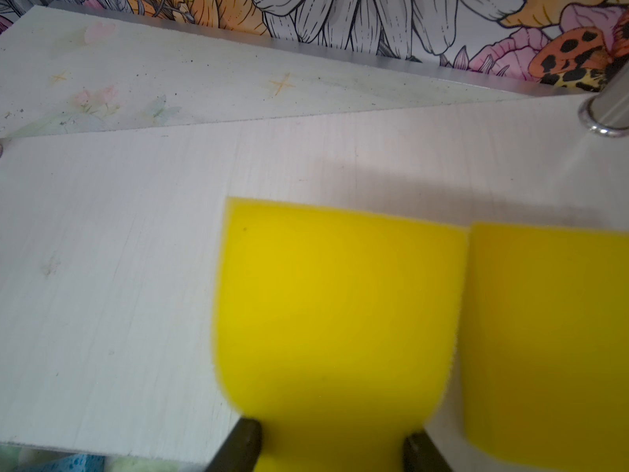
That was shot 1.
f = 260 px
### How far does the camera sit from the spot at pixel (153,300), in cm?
15.7 cm.

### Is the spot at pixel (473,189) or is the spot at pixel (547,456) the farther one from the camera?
The spot at pixel (473,189).

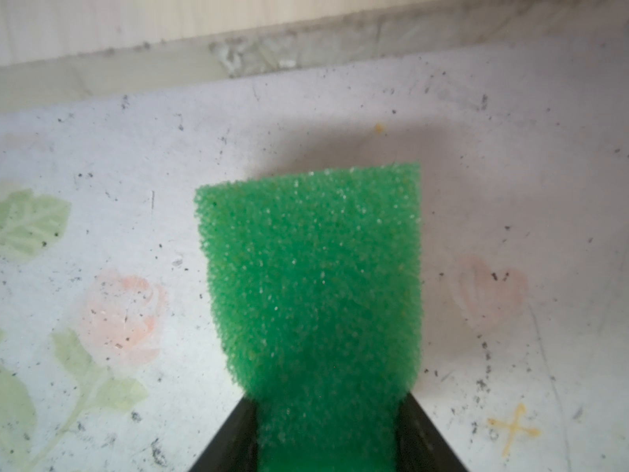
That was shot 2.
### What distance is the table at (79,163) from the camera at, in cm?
13.0 cm.

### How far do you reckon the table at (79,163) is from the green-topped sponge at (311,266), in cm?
12.6 cm.

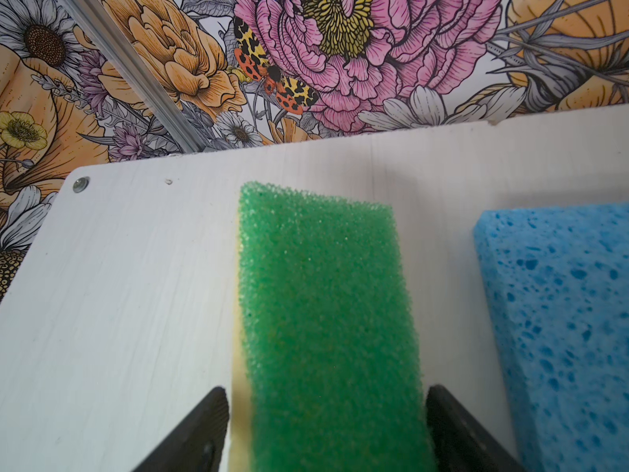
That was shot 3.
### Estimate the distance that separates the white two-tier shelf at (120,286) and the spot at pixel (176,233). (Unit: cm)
4.3 cm.

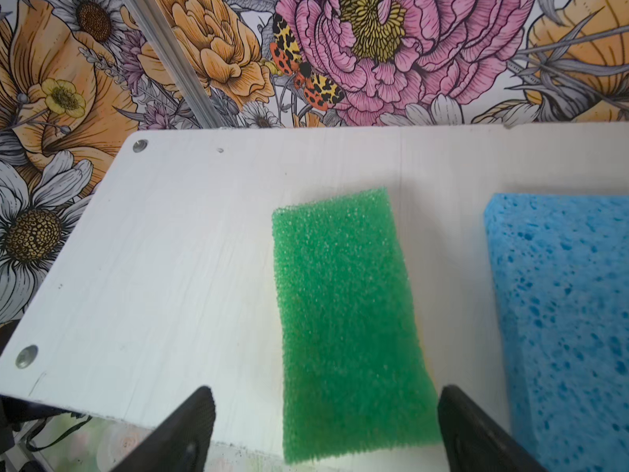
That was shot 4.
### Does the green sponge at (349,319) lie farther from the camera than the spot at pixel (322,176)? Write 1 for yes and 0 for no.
0

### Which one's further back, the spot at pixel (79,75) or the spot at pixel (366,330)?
The spot at pixel (79,75).

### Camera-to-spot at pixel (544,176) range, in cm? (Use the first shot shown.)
14.7 cm.

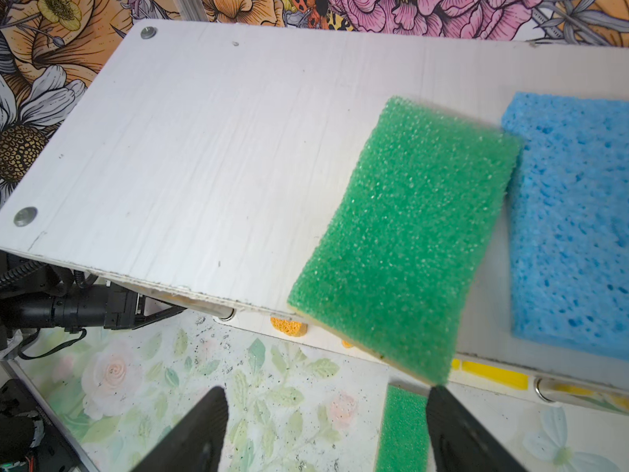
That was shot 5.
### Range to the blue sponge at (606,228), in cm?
10.7 cm.

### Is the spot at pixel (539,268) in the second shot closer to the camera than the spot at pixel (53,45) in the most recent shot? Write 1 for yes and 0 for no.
1

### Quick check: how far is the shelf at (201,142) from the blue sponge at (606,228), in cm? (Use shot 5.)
21.3 cm.

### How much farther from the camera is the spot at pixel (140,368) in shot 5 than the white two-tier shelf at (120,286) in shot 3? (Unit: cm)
30.2 cm.

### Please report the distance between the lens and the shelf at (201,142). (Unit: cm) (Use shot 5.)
17.4 cm.

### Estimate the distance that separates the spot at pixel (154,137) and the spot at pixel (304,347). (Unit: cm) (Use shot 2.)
11.1 cm.

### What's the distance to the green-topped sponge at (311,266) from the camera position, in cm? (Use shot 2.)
7.9 cm.

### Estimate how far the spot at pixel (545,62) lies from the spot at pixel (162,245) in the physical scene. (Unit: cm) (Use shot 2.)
18.7 cm.

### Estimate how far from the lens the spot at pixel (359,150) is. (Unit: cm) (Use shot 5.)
15.8 cm.

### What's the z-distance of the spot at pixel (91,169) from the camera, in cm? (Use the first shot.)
21.0 cm.

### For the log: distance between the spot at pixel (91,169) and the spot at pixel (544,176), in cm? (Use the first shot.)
30.6 cm.

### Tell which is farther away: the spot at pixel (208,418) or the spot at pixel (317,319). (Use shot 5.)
The spot at pixel (317,319).

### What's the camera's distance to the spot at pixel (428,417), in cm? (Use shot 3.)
8.5 cm.

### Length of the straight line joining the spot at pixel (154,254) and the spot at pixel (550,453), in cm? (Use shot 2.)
21.5 cm.

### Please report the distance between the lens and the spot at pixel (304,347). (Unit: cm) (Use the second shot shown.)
8.0 cm.

